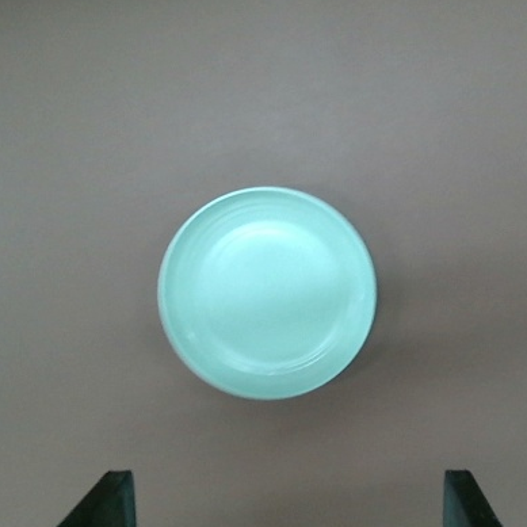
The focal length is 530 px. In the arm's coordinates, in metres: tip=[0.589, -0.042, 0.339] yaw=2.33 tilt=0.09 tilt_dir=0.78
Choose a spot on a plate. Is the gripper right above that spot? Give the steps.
Plate: at (267, 285)
Going straight down, the gripper lands at: (312, 285)
Error right in the picture ≈ -0.041 m
Error up in the picture ≈ 0.002 m
Picture right, in the arm's axes = (cos(yaw), sin(yaw)) = (cos(2.33), sin(2.33)) = (-0.688, 0.725)
Picture up, in the arm's axes = (-sin(yaw), cos(yaw)) = (-0.725, -0.688)
Move = error right × picture right + error up × picture up = -0.041 × (-0.688, 0.725) + 0.002 × (-0.725, -0.688) = (0.027, -0.031) m
Goal = tip + move = (0.589, -0.042) + (0.027, -0.031) = (0.616, -0.073) m
Length of the move = √(0.027² + (-0.031)²) = 0.041 m
Lined up (within 0.02 m)? 0.041 ≥ 0.02, so no
